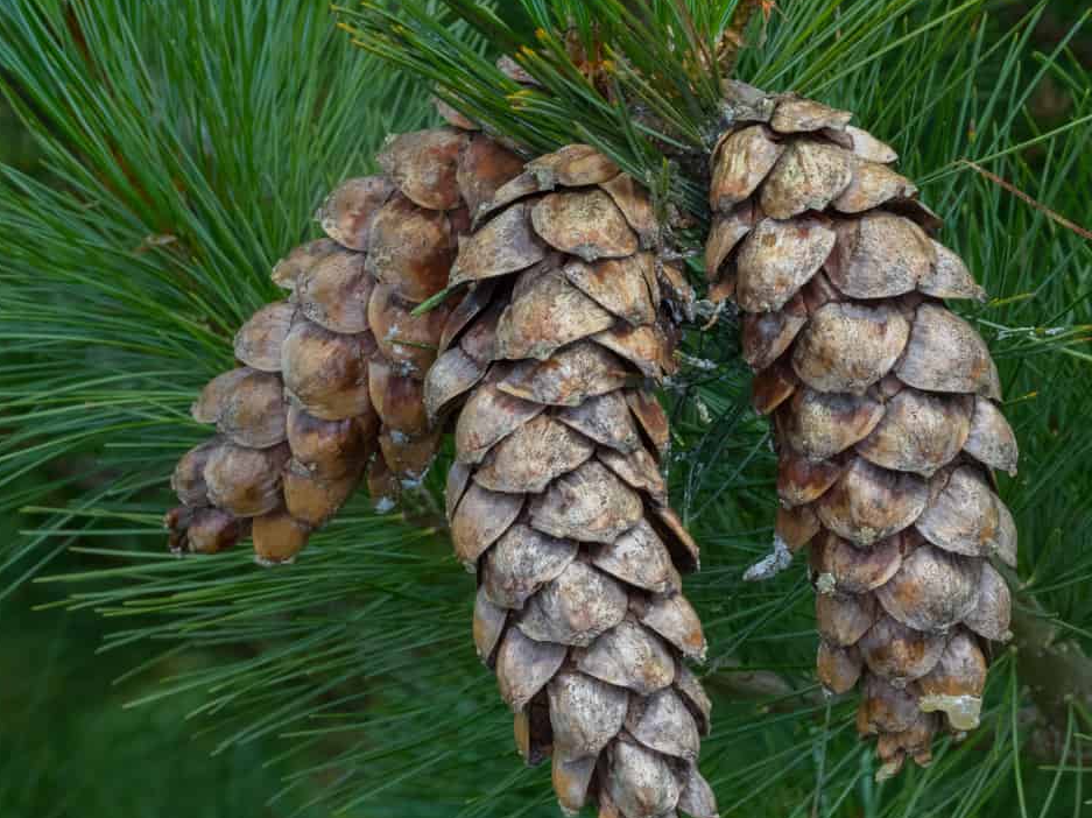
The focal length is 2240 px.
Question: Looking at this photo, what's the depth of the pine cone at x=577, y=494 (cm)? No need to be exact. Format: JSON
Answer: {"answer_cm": 45}

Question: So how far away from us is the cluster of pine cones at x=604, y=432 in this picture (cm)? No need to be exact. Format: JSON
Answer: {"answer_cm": 45}

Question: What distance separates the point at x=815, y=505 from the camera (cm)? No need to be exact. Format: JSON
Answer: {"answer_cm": 47}

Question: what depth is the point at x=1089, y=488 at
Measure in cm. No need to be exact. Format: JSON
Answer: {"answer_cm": 57}

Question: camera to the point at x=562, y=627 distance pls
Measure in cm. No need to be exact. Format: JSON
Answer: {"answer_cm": 45}

